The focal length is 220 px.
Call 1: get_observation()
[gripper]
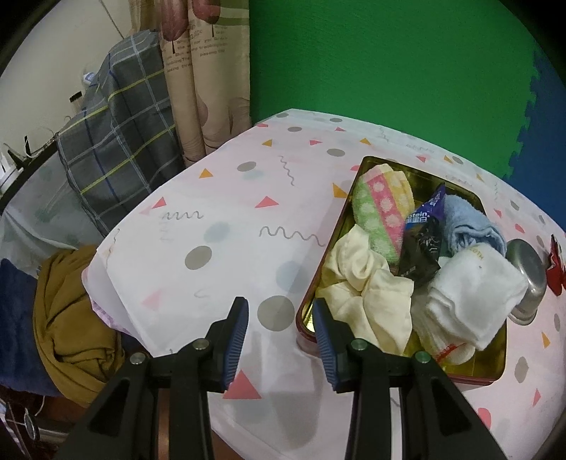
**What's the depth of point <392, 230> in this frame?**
It's 17.5 cm away.

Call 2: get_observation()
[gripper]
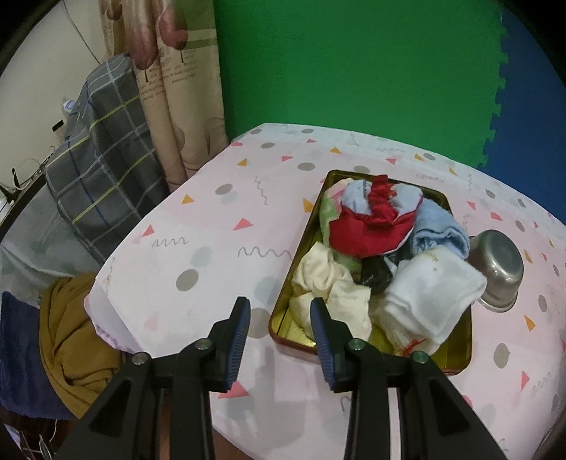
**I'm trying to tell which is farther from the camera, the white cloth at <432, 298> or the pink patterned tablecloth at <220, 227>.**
The pink patterned tablecloth lies farther out.

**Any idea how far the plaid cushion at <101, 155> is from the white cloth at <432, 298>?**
Around 78.3 cm, point to point.

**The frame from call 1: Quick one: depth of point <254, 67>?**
It's roughly 51.6 cm from the lens.

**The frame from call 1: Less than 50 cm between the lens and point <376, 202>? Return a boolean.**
true

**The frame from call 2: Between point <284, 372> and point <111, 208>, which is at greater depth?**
Point <111, 208> sits farther back.

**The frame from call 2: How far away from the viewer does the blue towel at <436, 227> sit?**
17.1 cm.

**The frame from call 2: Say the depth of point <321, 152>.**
I'd estimate 41.3 cm.

